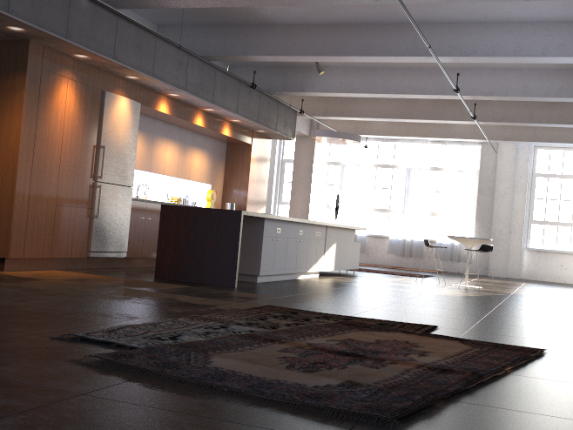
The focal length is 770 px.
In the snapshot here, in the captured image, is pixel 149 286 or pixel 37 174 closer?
pixel 149 286

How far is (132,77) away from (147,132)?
78.3 inches

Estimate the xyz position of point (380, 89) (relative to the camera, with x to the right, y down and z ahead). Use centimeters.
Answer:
(176, -235, 1445)

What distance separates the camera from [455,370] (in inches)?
176

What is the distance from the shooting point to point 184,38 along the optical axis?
12588 mm

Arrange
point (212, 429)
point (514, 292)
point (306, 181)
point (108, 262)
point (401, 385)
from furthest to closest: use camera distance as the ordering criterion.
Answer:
point (306, 181) > point (514, 292) > point (108, 262) > point (401, 385) > point (212, 429)

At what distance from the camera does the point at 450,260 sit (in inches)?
869

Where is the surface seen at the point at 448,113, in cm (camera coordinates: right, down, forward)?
(354, -221, 1688)

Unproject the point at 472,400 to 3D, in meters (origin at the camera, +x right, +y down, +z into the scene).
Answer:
(0.92, 0.92, 3.83)

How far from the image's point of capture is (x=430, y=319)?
7.71 meters

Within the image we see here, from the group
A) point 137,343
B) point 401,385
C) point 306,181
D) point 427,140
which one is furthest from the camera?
point 427,140

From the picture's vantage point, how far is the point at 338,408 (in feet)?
10.6

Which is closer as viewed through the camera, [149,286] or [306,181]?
[149,286]

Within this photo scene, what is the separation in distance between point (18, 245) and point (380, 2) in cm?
507

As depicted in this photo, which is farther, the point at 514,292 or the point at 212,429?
the point at 514,292

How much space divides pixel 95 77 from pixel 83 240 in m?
2.18

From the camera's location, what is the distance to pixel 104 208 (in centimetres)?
1057

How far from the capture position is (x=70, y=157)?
9.86 m

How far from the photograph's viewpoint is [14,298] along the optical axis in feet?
20.7

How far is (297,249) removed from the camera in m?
12.1

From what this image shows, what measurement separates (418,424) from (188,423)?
38.6 inches

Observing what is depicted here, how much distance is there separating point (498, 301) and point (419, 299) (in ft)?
5.65

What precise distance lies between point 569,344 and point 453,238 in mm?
8142
